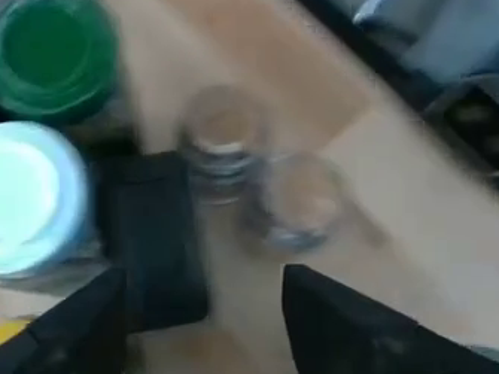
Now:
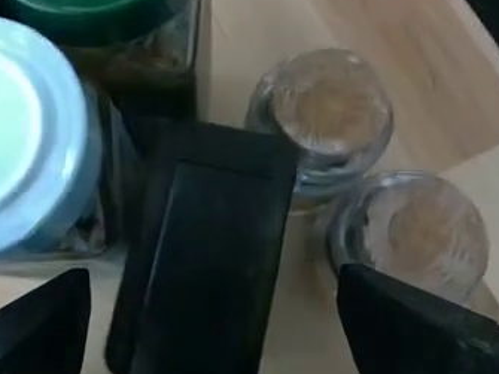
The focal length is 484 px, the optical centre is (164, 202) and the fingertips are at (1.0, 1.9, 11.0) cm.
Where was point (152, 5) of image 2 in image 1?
[102, 92]
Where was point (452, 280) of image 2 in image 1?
[323, 213]
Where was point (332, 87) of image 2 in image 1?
[223, 111]
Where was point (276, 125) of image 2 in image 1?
[193, 144]
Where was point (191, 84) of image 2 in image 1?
[132, 131]
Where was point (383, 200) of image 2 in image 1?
[271, 175]
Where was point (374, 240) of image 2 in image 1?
[271, 202]
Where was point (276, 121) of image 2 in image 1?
[191, 141]
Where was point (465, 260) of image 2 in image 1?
[329, 198]
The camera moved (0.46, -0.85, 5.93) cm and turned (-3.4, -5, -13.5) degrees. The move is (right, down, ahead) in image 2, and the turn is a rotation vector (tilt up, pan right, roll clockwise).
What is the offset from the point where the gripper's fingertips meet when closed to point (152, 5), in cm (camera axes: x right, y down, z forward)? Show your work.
In image 1: (102, 92)
Lens distortion: small
With the camera's turn undone = (102, 92) rotated by (3.4, 5, 13.5) degrees = (175, 56)
Parallax in y = 56 - 5 = 51 px
Pixels from centre = 56 - 202 = -146 px
Depth = (focal length * move down - pixels from centre * move ahead) / parallax = (484 * (-0.85) - (-146) * 5.93) / 51 = (-411.4 - (-865.78)) / 51 = 454.38 / 51 = 8.9 cm
Right of the camera = (x - centre x) * depth / focal length = (152 - 164) * 8.9 / 484 = -0.2 cm
Down from the camera = (y - centre y) * depth / focal length = (5 - 202) * 8.9 / 484 = -3.6 cm
From the fingertips = (right, down, depth) - fingertips = (-0.2, -3.6, 8.9) - (1.0, 1.9, 11.0) = (-1.2, -5.5, -2.1) cm
Would the fingertips close on that exact spot? no
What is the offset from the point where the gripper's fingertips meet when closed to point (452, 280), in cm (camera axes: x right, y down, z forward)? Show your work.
In image 1: (323, 213)
Lens distortion: small
With the camera's turn undone = (323, 213) rotated by (3.4, 5, 13.5) degrees = (367, 227)
Parallax in x = 367 - 452 = -85 px
Pixels from centre = 367 - 164 = 203 px
Depth = (focal length * move right - pixels from centre * move ahead) / parallax = (484 * 0.46 - 203 * 5.93) / (-85) = (222.64 - 1203.79) / (-85) = -981.15 / (-85) = 11.5 cm
Right of the camera = (x - centre x) * depth / focal length = (452 - 164) * 11.5 / 484 = 6.8 cm
Down from the camera = (y - centre y) * depth / focal length = (280 - 202) * 11.5 / 484 = 1.9 cm
From the fingertips = (right, down, depth) - fingertips = (6.8, 1.9, 11.5) - (1.0, 1.9, 11.0) = (5.8, 0.0, 0.5) cm
Would the fingertips close on that exact spot? no
